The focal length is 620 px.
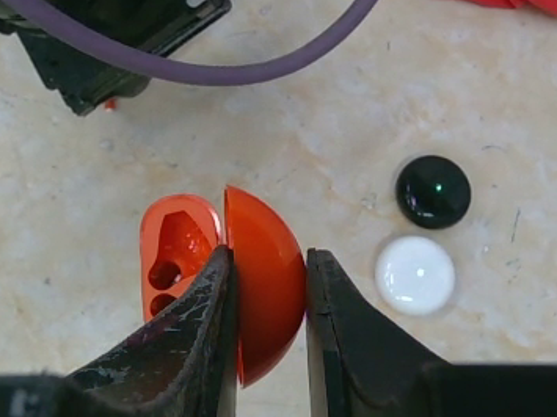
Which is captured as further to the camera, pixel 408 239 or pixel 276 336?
pixel 408 239

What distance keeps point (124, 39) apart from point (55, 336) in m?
0.179

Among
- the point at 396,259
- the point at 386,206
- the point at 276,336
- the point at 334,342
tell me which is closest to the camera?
the point at 334,342

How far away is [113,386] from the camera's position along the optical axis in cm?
7.3

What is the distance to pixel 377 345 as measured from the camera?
0.088 metres

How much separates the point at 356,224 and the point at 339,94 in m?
0.091

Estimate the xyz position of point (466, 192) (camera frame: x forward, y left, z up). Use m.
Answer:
(0.390, -0.120, 0.011)

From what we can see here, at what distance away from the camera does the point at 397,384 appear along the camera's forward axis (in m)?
0.072

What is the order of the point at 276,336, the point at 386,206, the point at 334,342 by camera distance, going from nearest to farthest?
the point at 334,342 → the point at 276,336 → the point at 386,206

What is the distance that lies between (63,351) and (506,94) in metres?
0.338

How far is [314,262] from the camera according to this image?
0.431 feet

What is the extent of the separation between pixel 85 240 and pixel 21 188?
5.1 centimetres

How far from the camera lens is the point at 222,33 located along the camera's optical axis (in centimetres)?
41.9

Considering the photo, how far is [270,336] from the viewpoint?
137 mm

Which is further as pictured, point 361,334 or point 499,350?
point 499,350

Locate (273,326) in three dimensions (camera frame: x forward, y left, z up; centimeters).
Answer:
(13.7, 0.1, -2.6)

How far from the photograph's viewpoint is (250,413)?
0.360 m

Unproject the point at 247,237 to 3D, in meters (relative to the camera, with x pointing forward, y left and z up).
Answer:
(0.138, 0.007, -0.006)

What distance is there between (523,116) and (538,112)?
0.014 metres

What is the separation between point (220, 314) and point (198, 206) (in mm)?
52

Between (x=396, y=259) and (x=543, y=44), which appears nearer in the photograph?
(x=396, y=259)

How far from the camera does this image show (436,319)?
1.268 feet

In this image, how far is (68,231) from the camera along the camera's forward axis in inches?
14.70
